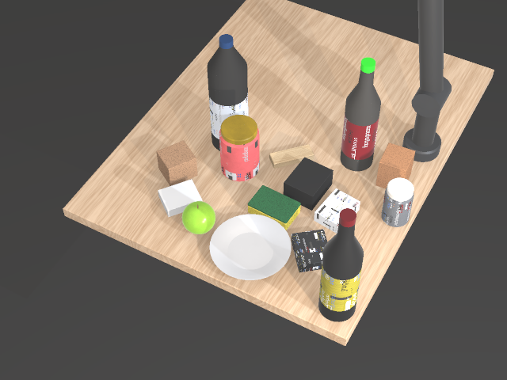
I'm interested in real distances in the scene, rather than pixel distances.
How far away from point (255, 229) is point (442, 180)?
1445mm

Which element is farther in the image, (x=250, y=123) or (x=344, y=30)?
(x=344, y=30)

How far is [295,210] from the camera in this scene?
1907 mm

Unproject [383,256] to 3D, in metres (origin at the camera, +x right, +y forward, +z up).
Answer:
(0.278, 1.862, -0.141)

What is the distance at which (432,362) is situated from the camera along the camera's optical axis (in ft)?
8.861

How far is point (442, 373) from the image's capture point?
267.6 cm

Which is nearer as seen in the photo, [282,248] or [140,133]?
[282,248]

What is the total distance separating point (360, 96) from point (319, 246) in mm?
331

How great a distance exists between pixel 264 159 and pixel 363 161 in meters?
0.231

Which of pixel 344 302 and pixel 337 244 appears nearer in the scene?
pixel 337 244

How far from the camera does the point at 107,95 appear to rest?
3469mm

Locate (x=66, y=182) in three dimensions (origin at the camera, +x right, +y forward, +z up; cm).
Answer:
(-67.9, 318.0, 2.7)

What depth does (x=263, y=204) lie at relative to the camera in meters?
1.914

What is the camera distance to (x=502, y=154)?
3249mm

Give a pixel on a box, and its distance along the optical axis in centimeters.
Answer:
(309, 249), 184.0 centimeters

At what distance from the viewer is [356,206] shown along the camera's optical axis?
6.281 ft

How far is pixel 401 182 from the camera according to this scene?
1855 mm

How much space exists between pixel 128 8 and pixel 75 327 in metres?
1.603
